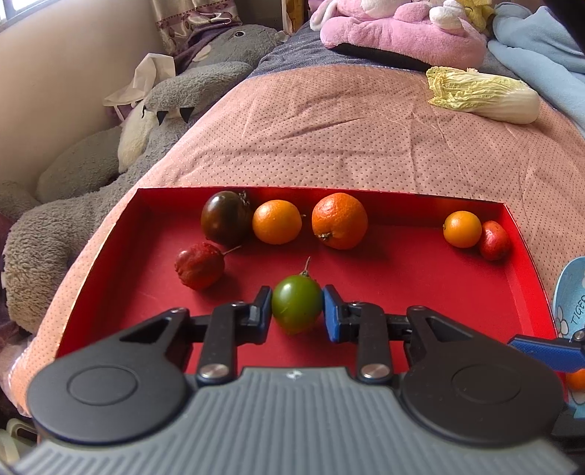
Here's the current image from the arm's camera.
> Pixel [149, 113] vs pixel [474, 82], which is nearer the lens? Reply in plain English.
Should be pixel [474, 82].
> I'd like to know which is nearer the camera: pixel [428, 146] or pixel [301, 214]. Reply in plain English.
Pixel [301, 214] is closer.
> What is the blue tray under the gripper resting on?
The tray is red, not blue, and it is resting on a bed.
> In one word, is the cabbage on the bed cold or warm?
Unknown
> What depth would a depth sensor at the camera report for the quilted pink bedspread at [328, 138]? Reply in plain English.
29.6 centimeters.
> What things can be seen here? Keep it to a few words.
Tray, round fruits or vegetables, gripper, bed, cabbage, plush toys
